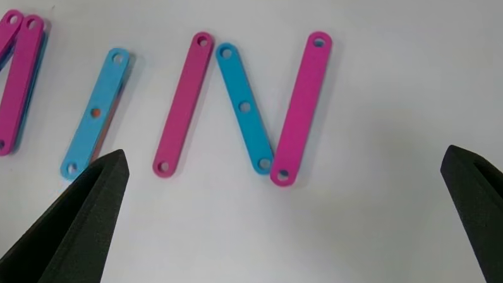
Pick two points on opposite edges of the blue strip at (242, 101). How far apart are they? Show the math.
Real size ~ 11.8 cm
Edges: (223, 44), (267, 174)
Apparent size = sqrt((267 - 223)**2 + (174 - 44)**2) = 137 px
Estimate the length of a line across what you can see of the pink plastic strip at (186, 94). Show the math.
Real size ~ 12.8 cm
Edges: (161, 177), (206, 33)
Apparent size = sqrt((206 - 161)**2 + (177 - 33)**2) = 151 px
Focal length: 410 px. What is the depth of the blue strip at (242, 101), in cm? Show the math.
Distance from the camera = focal length * real size / apparent size = 410 * 11.8 / 137 = 35.3 cm
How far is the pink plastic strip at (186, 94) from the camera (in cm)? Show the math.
Distance from the camera = focal length * real size / apparent size = 410 * 12.8 / 151 = 34.8 cm
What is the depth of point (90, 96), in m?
0.357
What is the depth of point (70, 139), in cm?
35.2
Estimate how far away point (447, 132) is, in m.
0.318
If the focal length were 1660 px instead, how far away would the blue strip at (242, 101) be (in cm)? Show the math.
Distance from the camera = focal length * real size / apparent size = 1660 * 11.8 / 137 = 143.0 cm
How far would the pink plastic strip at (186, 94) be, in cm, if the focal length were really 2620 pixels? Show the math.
Distance from the camera = focal length * real size / apparent size = 2620 * 12.8 / 151 = 222.1 cm
